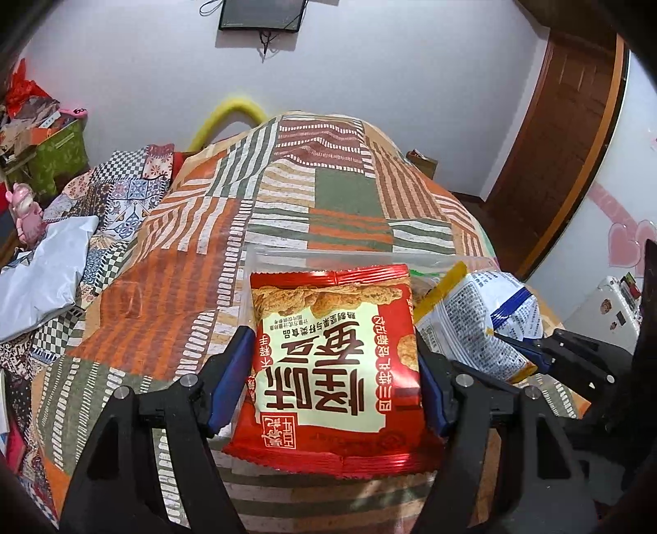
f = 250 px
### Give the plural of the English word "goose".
Geese

### Work out how far the patchwork bedspread at pixel (329, 197) is from the camera's viewpoint. I need it in mm.
Roughly 380 mm from the viewpoint.

### Looking at this photo, is the surface at (122, 216) or the surface at (333, 201) farther from where the picture was taken?
The surface at (122, 216) is the farther one.

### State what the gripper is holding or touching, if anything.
The gripper has a red snack packet with Chinese writing between its jaws.

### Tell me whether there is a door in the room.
Yes, a brown one

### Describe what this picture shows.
A black gripper with blue pads is around a red snack packet above a bed with a patchwork cover, with a clear plastic container and another packet behind it and a wooden door in the background.

### which is deeper the surface at (217, 98) or the surface at (515, 265)
The surface at (515, 265) is further away.

### is the surface at (499, 318) behind the red snack packet at pixel (333, 333) depth-wise
True or false?
True

